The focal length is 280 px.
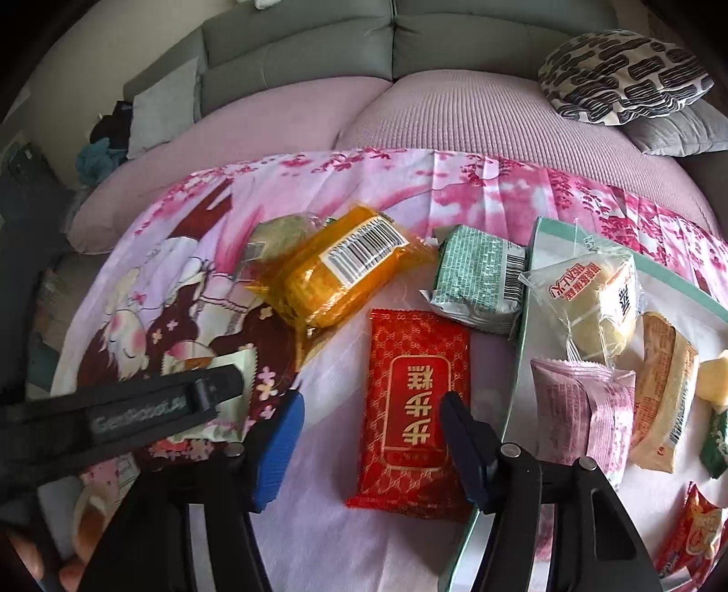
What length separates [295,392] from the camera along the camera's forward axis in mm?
112

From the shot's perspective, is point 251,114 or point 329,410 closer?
point 329,410

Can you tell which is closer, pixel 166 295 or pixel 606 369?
pixel 606 369

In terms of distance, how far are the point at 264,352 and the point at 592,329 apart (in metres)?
0.191

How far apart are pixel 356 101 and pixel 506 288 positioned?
0.592 m

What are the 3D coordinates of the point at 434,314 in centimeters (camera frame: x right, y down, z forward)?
(3.9, -0.4, 16.6)

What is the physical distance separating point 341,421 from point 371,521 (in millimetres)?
59

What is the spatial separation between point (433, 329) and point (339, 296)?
5.7 cm

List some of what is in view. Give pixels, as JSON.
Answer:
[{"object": "grey sofa", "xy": [319, 50]}, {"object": "black-and-white patterned throw pillow", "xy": [624, 78]}]

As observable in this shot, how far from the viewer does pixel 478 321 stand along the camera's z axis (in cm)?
14.8

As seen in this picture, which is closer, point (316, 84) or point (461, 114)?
point (461, 114)

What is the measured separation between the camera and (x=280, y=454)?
8.3 cm

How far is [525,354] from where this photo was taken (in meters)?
0.117

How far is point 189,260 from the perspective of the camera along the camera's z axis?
226 mm

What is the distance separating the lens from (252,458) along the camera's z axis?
0.237 feet

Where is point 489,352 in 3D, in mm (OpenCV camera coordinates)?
(69, 18, 150)

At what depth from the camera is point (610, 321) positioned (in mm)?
100

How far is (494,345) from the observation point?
152 mm
